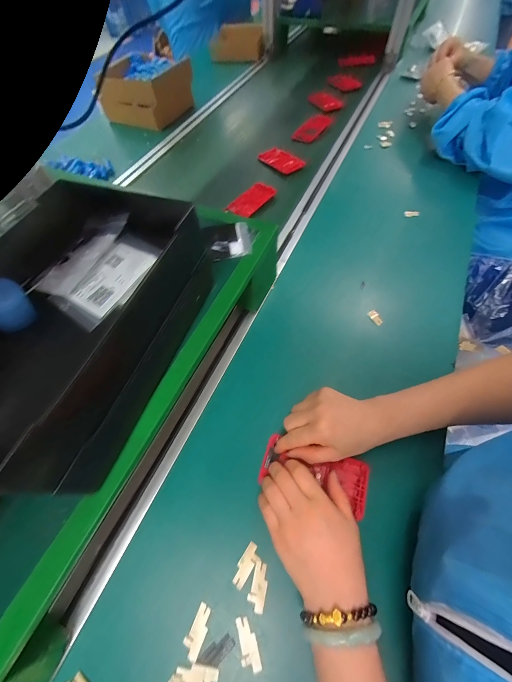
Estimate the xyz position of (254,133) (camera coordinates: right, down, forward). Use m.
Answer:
(-0.007, -0.701, 0.930)

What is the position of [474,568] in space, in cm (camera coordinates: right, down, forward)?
(15.8, 16.4, 19.8)

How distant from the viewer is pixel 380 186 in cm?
76.5

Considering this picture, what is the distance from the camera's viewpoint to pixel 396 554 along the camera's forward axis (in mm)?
300

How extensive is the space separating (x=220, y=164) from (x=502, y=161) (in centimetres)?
76.6

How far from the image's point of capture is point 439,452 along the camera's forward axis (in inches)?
13.24

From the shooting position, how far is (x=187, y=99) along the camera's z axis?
31.84 inches

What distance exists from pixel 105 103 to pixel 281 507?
41.62 inches

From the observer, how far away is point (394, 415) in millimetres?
318

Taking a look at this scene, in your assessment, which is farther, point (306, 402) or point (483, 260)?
point (483, 260)

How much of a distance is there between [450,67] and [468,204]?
0.330 metres

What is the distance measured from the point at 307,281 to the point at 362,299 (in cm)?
22.6

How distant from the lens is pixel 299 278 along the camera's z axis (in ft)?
3.576

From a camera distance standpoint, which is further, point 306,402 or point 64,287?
point 306,402

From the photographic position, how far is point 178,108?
794 mm

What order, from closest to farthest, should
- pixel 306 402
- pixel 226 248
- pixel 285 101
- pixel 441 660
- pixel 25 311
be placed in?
1. pixel 441 660
2. pixel 25 311
3. pixel 306 402
4. pixel 226 248
5. pixel 285 101

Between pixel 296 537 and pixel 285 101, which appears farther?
pixel 285 101

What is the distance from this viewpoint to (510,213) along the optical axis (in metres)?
0.669

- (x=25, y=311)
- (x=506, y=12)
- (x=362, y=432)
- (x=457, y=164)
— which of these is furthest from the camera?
(x=506, y=12)

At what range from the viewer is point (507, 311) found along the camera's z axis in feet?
2.169

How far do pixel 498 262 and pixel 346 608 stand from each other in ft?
2.627

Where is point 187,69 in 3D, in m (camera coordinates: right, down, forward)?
(-0.195, -0.777, 0.787)

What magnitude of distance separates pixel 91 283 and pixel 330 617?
14.27 inches
